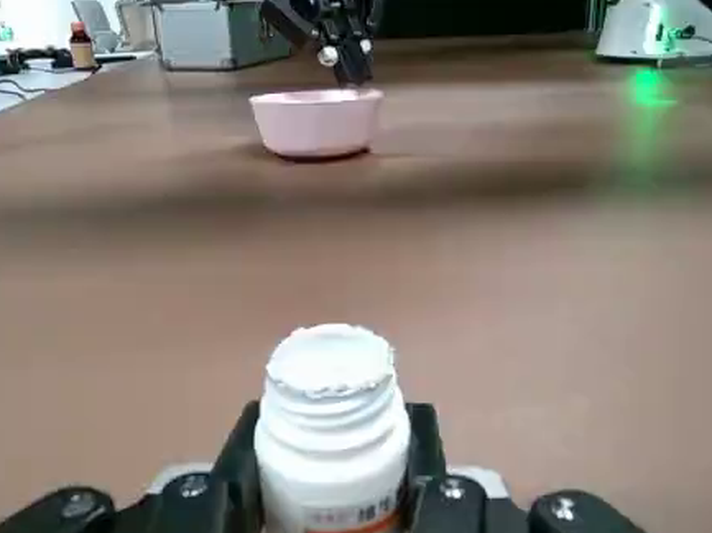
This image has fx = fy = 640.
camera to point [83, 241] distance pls Around 40.5 cm.
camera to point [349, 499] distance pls Around 12.5 cm.
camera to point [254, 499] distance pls Around 12.7 cm.
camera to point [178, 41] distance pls Around 118.3 cm.
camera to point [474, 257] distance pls Around 35.0 cm.
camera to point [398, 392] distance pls Around 13.4 cm.
